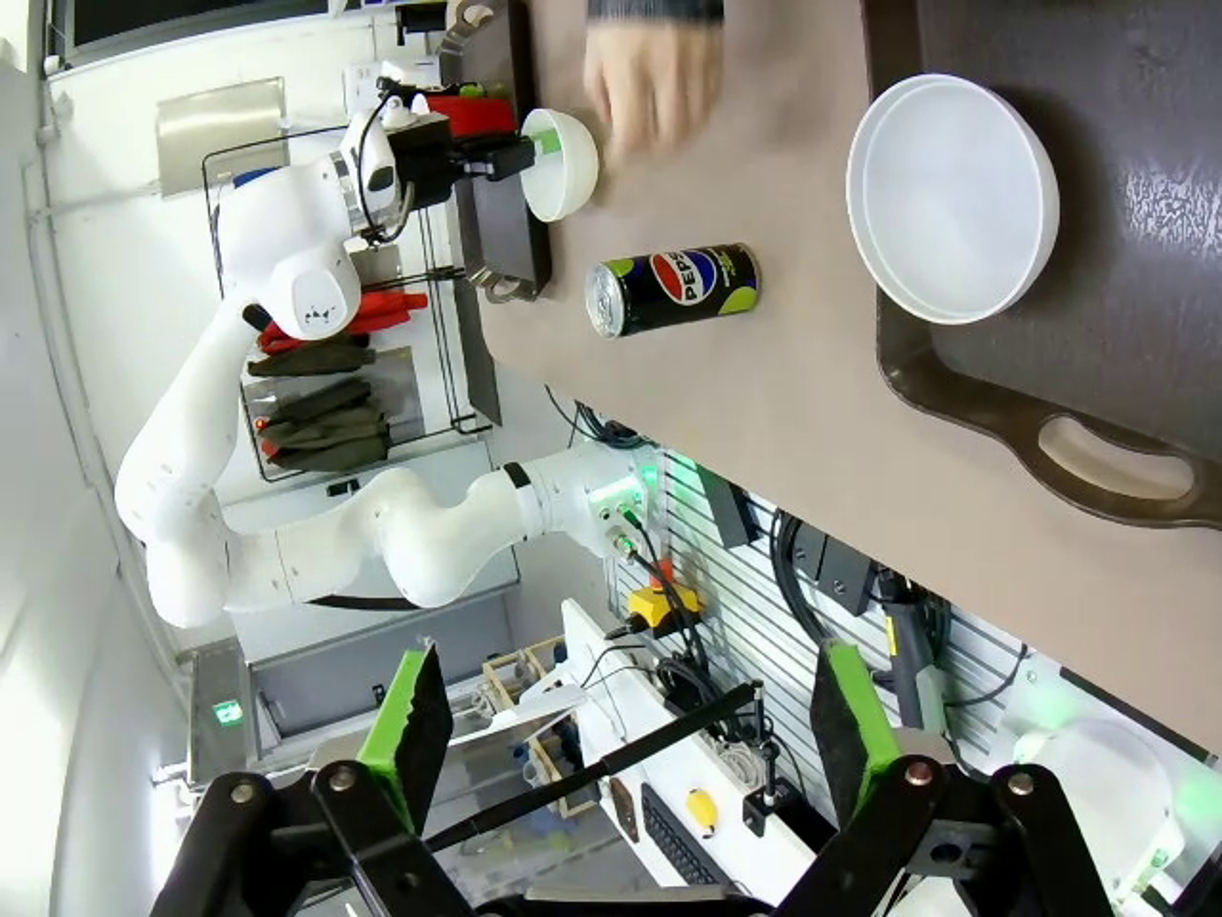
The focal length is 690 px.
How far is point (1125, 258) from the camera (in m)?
0.238
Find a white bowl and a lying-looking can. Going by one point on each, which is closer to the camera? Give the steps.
White bowl: at (951, 182), depth ≈ 30.3 cm
Lying-looking can: at (673, 287), depth ≈ 44.7 cm
Comparison: 30.3 < 44.7
Closer to the camera: white bowl
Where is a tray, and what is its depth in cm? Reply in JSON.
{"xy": [1110, 344], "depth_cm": 25.8}
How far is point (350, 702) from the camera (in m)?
4.289
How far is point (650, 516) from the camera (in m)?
1.019
